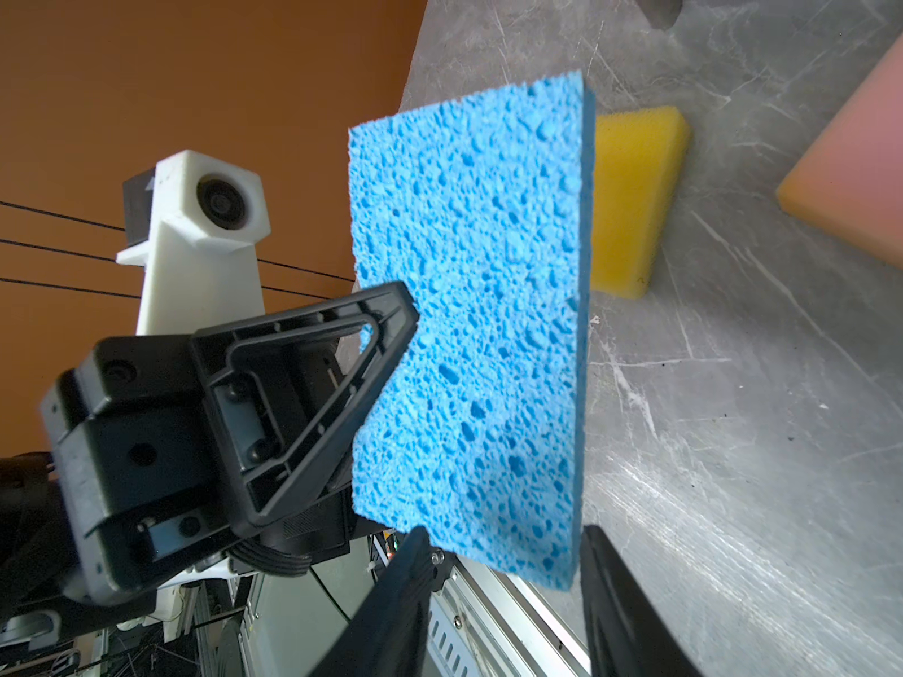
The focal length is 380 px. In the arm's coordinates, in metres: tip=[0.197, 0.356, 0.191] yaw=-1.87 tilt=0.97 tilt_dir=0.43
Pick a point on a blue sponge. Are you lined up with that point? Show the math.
Blue sponge: pixel (469, 175)
Where the gripper would land, going straight down: (523, 536)
Gap right in the picture: about 0.002 m
Gap up in the picture: about 0.088 m
Picture right, in the arm's axes = (cos(yaw), sin(yaw)) = (cos(-1.87), sin(-1.87)) = (-0.295, -0.956)
Picture up, in the arm's axes = (-sin(yaw), cos(yaw)) = (0.956, -0.295)
Move = gap right * picture right + gap up * picture up = 0.002 * (-0.295, -0.956) + 0.088 * (0.956, -0.295) = (0.084, -0.028) m
Target = tip + move = (0.197, 0.356) + (0.084, -0.028) = (0.281, 0.328) m
Distance to move = sqrt(0.084^2 + (-0.028)^2) = 0.089 m
Lined up (within 0.02 m)? 0.089 >= 0.02, so no
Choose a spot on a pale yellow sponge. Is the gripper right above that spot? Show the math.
Pale yellow sponge: pixel (643, 139)
Where the gripper would land, going straight down: (523, 536)
Gap right in the picture: about -0.014 m, ignoring height (the point only appears right of the landing spot because of the viewpoint)
Gap up in the picture: about 0.188 m
Picture right, in the arm's axes = (cos(yaw), sin(yaw)) = (cos(-1.87), sin(-1.87)) = (-0.295, -0.956)
Picture up, in the arm's axes = (-sin(yaw), cos(yaw)) = (0.956, -0.295)
Move = gap right * picture right + gap up * picture up = -0.014 * (-0.295, -0.956) + 0.188 * (0.956, -0.295) = (0.184, -0.042) m
Target = tip + move = (0.197, 0.356) + (0.184, -0.042) = (0.381, 0.314) m
Distance to move = sqrt(0.184^2 + (-0.042)^2) = 0.189 m
Lined up (within 0.02 m)? 0.189 >= 0.02, so no
